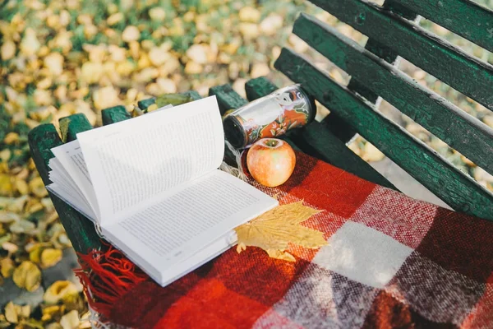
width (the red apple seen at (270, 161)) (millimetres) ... 67
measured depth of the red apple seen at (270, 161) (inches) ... 37
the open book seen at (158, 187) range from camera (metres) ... 0.90
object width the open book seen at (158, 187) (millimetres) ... 271
